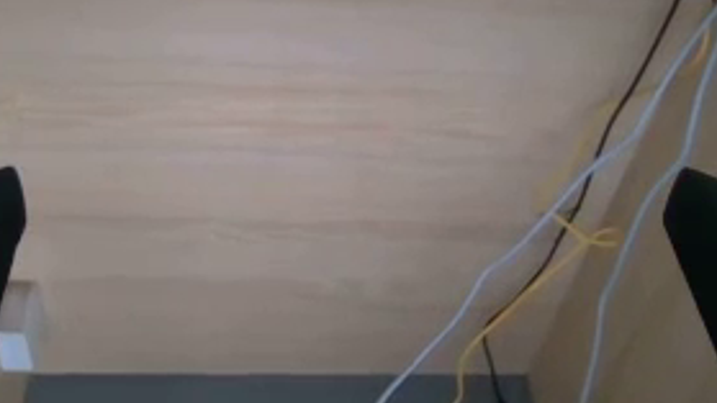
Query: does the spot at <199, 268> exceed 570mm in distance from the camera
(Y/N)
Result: Y
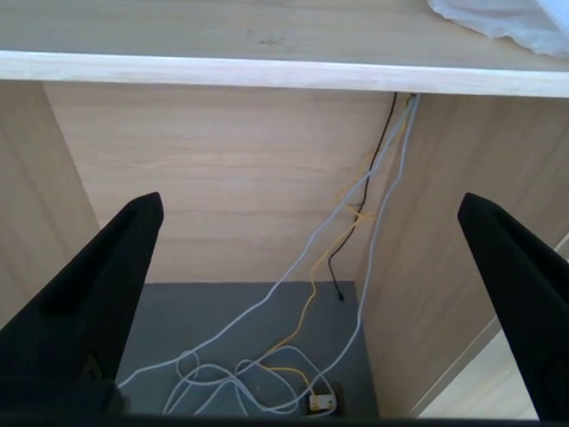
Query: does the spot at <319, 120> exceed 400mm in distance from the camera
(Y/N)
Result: Y
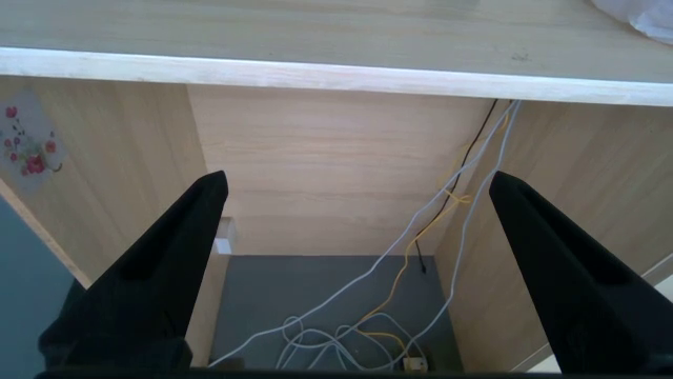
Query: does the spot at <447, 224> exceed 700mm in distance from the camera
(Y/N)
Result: Y
